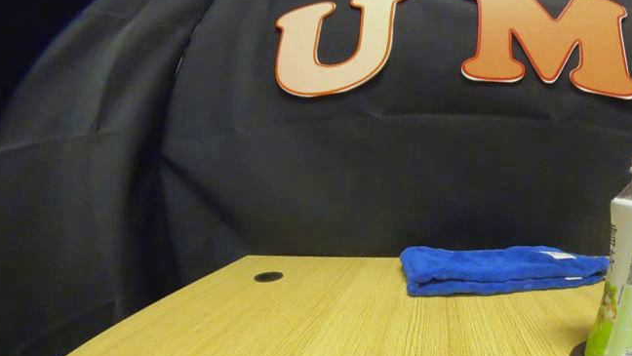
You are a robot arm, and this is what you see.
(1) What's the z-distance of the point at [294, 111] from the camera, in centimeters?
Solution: 70.8 centimeters.
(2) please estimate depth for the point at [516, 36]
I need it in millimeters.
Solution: 488 millimeters.
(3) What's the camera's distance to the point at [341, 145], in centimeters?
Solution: 65.9 centimeters.
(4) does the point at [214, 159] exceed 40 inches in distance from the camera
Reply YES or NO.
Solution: NO.
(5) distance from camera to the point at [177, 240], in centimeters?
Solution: 82.3 centimeters.
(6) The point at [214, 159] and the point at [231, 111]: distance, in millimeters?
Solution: 138 millimeters.
